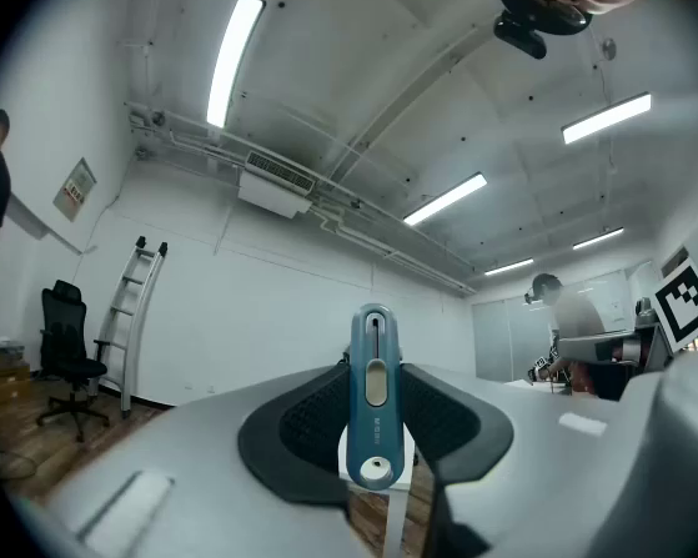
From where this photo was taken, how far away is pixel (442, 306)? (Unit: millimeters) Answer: 2552mm
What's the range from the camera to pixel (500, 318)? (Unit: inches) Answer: 91.5in
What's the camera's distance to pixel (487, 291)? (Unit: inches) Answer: 102.8in
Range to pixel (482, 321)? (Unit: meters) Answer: 2.555m
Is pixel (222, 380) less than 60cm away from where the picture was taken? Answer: Nope
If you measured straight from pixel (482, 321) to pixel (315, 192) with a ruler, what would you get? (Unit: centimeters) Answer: 302.8cm
